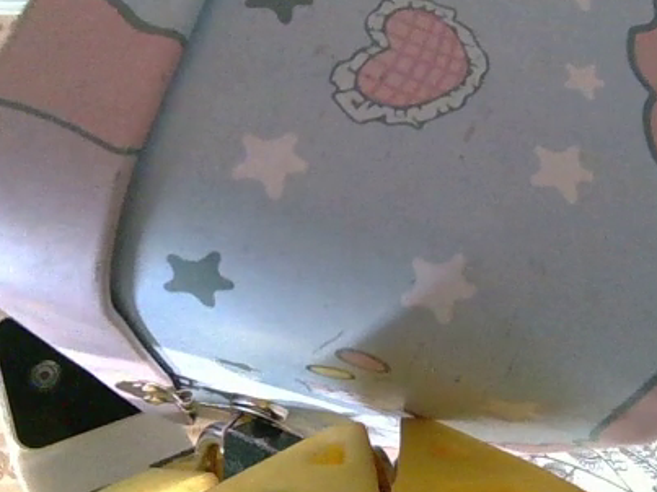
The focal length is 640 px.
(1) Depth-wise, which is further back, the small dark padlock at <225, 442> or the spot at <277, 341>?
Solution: the small dark padlock at <225, 442>
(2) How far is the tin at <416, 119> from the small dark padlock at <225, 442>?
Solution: approx. 93 mm
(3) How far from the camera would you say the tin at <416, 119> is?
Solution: approx. 65 mm
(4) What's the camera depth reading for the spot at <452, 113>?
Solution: approx. 65 mm
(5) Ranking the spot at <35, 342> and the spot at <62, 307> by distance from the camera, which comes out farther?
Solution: the spot at <35, 342>
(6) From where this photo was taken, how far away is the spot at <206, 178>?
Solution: approx. 63 mm
